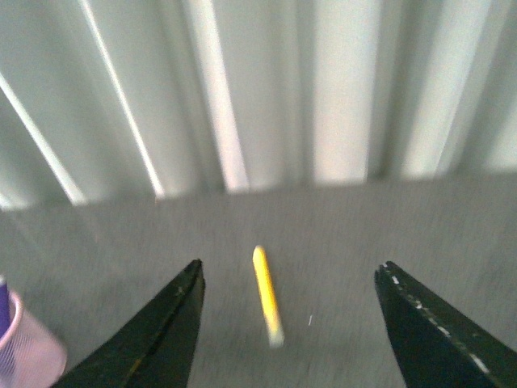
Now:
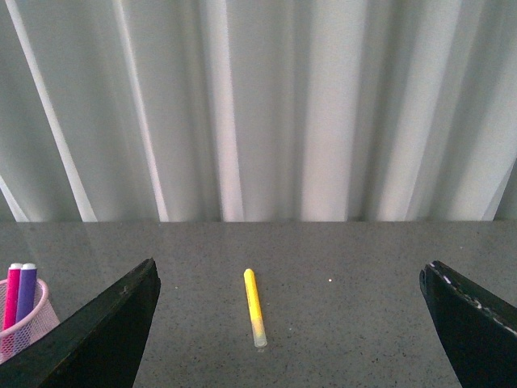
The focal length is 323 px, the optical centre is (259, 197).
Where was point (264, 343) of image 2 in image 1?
[281, 338]
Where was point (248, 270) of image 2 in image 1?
[258, 248]
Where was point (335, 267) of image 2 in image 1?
[357, 239]
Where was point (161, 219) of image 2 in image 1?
[157, 194]
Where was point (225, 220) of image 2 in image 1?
[228, 188]
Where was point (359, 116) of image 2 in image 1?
[380, 53]
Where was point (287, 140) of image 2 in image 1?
[293, 90]
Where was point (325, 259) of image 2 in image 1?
[344, 228]
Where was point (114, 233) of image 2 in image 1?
[106, 213]
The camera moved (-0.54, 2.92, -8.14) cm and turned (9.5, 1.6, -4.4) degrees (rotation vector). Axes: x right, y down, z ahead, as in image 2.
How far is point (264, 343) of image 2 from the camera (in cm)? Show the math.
Same point in image 1: (281, 338)
Lens distortion: small
Without the rotation = (281, 338) rotated by (-9.5, -1.6, 4.4) degrees = (260, 408)
Shift in y = 408 - 343 = 65 px
Pixels from centre = 408 - 197 = 211 px
Depth = (focal length * move down - pixels from centre * move ahead) / shift = (323 * 2.92 - 211 * (-8.14)) / 65 = (943.16 - (-1717.54)) / 65 = 2660.7 / 65 = 40.9 cm
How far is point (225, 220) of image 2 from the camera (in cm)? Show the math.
Same point in image 1: (228, 188)
Lens distortion: small
Without the rotation = (228, 188) rotated by (-9.5, -1.6, 4.4) degrees = (217, 239)
Shift in y = 239 - 220 = 19 px
Pixels from centre = 239 - 197 = 42 px
Depth = (focal length * move down - pixels from centre * move ahead) / shift = (323 * 2.92 - 42 * (-8.14)) / 19 = (943.16 - (-341.88)) / 19 = 1285.04 / 19 = 67.6 cm
